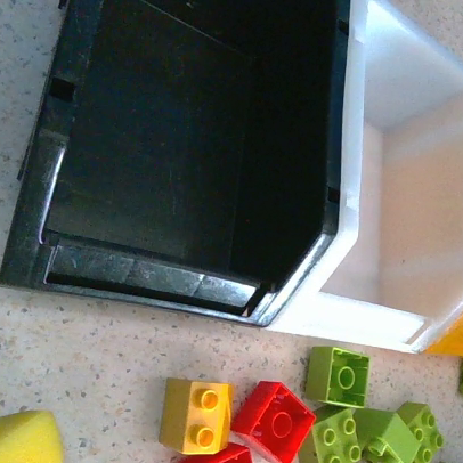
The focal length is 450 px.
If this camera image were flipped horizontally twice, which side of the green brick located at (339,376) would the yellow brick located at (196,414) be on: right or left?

left

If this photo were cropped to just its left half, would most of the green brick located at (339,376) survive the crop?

no

